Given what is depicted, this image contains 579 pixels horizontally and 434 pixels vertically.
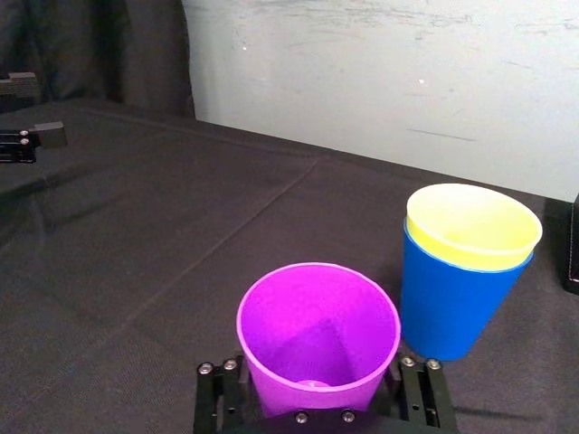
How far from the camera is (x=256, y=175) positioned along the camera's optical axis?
42.4 centimetres

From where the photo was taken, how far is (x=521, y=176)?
2.001 ft

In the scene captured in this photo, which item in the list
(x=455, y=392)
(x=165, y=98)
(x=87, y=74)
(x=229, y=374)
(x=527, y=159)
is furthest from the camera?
(x=165, y=98)

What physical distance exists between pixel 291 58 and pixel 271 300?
0.689 m

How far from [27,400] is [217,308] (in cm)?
11.7

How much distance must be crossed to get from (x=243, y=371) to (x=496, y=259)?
4.75 inches

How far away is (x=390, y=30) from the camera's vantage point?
612 millimetres

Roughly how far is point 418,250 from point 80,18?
0.768 meters

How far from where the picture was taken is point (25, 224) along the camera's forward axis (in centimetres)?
34.6

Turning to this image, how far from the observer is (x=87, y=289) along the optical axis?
0.270 metres

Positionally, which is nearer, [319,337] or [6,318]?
[319,337]

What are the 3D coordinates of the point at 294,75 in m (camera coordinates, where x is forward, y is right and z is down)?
(0.755, 0.003, -0.313)

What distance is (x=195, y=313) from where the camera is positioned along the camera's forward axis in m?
0.250

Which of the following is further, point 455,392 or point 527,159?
point 527,159

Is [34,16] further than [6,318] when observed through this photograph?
Yes

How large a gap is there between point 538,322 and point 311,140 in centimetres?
64.0

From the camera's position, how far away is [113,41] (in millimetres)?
723

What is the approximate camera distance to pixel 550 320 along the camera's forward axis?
0.240m

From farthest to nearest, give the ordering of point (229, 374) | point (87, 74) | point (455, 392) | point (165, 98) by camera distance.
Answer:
point (165, 98), point (87, 74), point (455, 392), point (229, 374)

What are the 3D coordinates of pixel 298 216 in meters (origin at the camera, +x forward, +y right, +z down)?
(0.350, 0.005, -0.006)

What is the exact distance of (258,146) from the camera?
49.7 cm

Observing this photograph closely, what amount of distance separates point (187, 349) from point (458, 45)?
60.1 centimetres

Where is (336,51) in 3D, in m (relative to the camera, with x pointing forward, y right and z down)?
(0.683, 0.083, -0.329)
